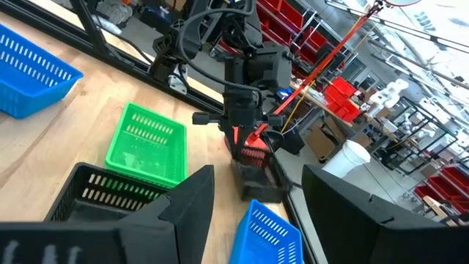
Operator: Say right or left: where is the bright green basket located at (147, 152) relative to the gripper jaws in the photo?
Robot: left
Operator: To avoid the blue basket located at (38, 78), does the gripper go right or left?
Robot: right
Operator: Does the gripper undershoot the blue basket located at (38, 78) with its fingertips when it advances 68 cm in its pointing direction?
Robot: no
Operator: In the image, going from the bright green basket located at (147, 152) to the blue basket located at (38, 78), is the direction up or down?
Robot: up
